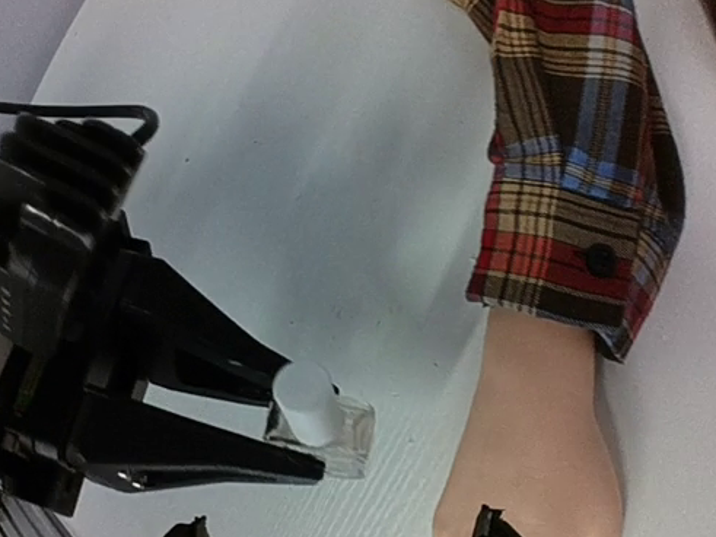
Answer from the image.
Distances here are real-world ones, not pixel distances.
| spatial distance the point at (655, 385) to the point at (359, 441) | 14.4 cm |
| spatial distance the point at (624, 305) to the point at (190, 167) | 29.6 cm |
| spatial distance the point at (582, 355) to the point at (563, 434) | 3.3 cm |
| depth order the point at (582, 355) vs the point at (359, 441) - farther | the point at (582, 355) |
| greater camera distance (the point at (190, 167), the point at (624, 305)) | the point at (190, 167) |
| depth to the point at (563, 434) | 18.3 cm |
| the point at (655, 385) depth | 20.0 cm |
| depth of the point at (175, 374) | 15.4 cm |
